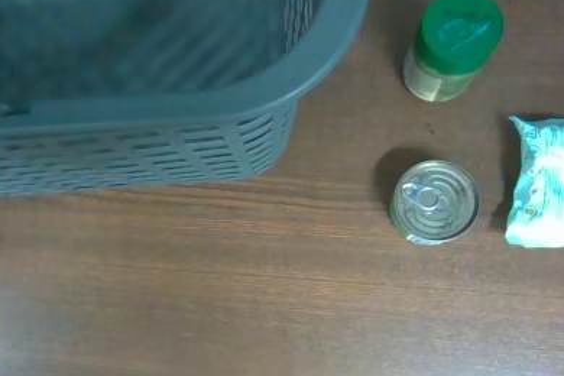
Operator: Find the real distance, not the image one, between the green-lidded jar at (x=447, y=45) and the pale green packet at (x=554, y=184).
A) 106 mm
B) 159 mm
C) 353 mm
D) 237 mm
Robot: B
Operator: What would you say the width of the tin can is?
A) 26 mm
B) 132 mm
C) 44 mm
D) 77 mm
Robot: D
